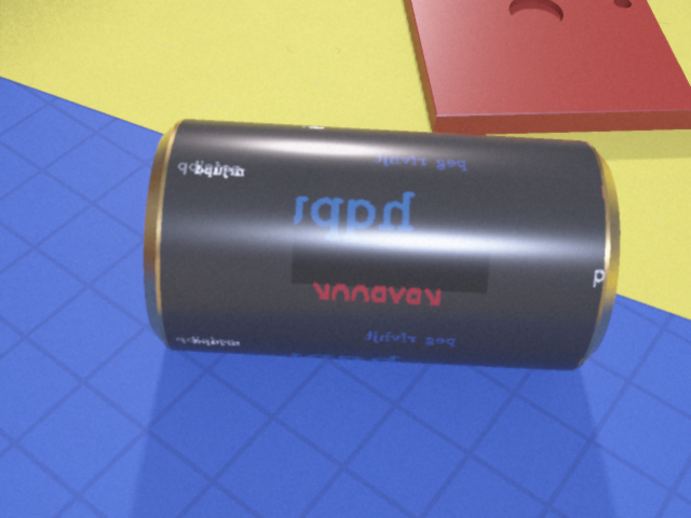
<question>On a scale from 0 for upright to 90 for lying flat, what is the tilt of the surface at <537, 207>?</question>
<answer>Roughly 68°.</answer>
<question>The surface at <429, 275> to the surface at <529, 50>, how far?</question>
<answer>Roughly 166 millimeters.</answer>
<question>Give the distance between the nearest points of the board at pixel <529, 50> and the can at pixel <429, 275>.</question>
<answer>Roughly 54 millimeters.</answer>
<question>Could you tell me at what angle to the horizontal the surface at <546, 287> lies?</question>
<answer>Roughly 54°.</answer>
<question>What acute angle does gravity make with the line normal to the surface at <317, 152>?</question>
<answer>Roughly 5°.</answer>
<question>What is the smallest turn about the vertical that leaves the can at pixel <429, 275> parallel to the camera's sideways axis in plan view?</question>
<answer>Roughly 2°.</answer>
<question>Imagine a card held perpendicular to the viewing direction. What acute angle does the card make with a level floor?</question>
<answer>Roughly 40°.</answer>
